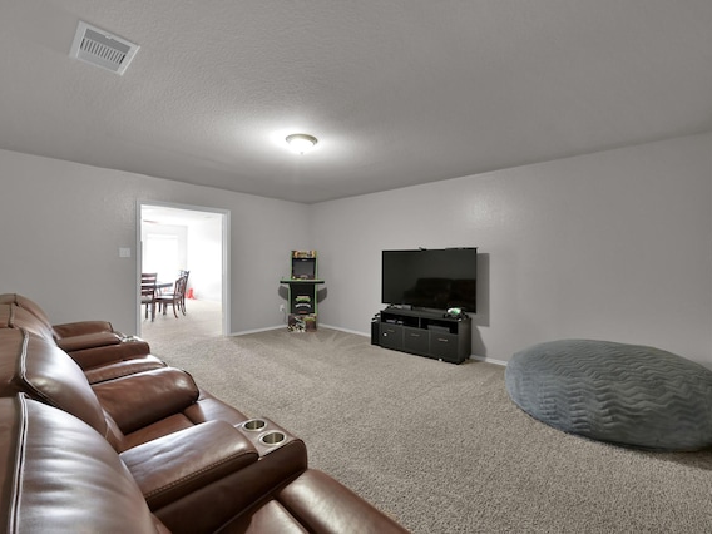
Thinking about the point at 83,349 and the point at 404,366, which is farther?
the point at 404,366

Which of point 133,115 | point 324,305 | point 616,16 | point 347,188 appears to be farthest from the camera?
point 324,305

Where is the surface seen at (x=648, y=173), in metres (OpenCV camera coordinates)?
(2.89, -0.93, 3.36)

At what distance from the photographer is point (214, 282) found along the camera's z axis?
33.0 feet

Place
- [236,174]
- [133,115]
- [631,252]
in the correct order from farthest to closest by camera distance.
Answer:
1. [236,174]
2. [631,252]
3. [133,115]

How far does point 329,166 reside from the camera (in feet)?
13.5

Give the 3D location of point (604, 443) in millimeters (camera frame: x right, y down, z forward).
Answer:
(1807, 1283, 2460)

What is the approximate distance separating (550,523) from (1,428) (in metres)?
2.20

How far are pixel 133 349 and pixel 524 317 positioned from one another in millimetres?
4099

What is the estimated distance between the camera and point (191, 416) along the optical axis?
1648 millimetres

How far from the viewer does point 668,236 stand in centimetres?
328

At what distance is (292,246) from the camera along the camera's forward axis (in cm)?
651

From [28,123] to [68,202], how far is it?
1.36 metres

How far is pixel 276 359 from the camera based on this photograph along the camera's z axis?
425 centimetres

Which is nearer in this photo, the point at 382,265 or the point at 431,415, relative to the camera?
the point at 431,415

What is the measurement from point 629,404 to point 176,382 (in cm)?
298

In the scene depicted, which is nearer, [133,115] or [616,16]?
[616,16]

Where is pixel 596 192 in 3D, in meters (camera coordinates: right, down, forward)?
(2.57, -0.80, 3.63)

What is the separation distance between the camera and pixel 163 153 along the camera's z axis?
361cm

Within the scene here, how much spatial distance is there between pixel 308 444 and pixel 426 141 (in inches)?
114

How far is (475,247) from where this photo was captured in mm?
4491

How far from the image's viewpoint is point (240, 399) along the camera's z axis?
9.82ft

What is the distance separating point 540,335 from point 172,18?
4.43 meters
